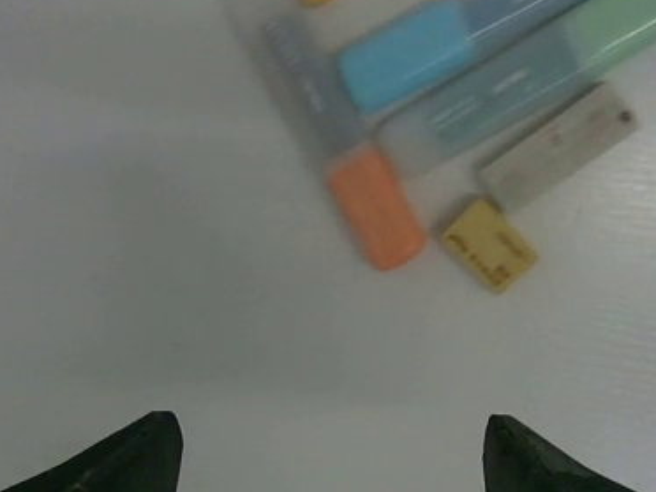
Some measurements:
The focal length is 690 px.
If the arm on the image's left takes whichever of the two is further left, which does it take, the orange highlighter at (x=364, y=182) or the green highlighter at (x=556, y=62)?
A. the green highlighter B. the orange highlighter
B
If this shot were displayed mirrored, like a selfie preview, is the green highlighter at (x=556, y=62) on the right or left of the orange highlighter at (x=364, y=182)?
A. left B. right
A
